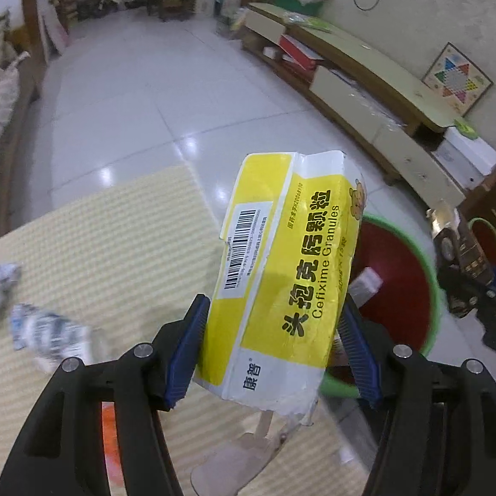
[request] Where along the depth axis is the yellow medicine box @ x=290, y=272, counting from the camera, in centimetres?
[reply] In this image, the depth of the yellow medicine box @ x=290, y=272 is roughly 9.6 cm.
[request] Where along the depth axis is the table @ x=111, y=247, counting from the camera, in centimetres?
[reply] In this image, the depth of the table @ x=111, y=247 is roughly 28.0 cm.
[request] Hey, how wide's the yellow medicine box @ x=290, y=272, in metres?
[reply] The yellow medicine box @ x=290, y=272 is approximately 0.050 m in width.
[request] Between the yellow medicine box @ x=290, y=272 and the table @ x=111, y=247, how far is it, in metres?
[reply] The vector from the table @ x=111, y=247 to the yellow medicine box @ x=290, y=272 has a length of 0.276 m.
